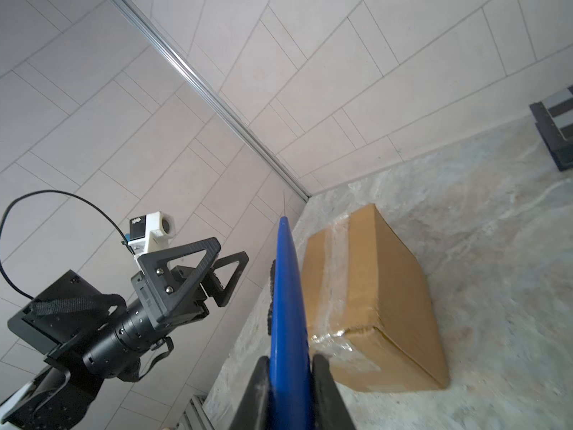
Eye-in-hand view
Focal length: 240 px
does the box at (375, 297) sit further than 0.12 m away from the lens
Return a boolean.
true

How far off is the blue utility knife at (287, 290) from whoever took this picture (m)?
~0.098 m

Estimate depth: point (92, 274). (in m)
~0.607 m

